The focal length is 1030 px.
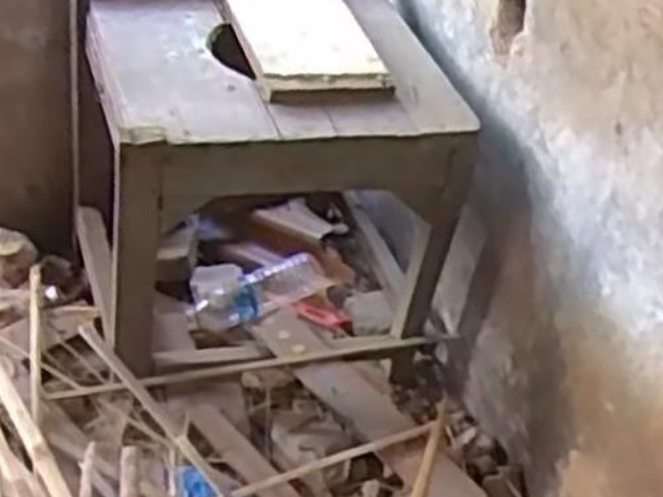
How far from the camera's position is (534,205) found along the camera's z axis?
1.190m

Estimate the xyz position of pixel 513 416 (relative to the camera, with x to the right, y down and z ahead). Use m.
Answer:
(0.230, 0.212, 1.298)

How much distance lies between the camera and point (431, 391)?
1429 mm

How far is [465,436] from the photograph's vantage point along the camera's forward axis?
4.487ft

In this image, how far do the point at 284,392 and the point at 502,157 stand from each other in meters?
0.449

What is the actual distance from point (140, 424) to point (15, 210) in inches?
19.35

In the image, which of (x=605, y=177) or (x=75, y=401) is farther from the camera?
(x=75, y=401)

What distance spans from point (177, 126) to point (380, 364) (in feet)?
1.684

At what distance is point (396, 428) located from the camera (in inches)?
51.68

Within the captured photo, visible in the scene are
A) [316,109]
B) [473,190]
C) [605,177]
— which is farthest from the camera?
[473,190]

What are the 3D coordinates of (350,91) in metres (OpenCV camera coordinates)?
(0.022, -0.184, 1.203)

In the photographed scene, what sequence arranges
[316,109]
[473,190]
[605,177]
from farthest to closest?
[473,190], [316,109], [605,177]

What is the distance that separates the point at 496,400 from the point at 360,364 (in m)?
0.214

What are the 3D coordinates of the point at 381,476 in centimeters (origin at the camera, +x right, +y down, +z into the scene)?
(6.3, 28.5, 128.5)

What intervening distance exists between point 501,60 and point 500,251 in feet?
0.784

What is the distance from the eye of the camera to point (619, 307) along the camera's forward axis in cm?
107.3

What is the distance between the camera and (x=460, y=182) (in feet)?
4.151

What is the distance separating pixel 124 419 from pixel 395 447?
1.104 ft

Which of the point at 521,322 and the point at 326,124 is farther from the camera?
the point at 521,322

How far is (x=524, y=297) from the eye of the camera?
4.119 feet

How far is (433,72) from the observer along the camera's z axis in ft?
4.148

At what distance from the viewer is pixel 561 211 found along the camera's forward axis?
1155 mm
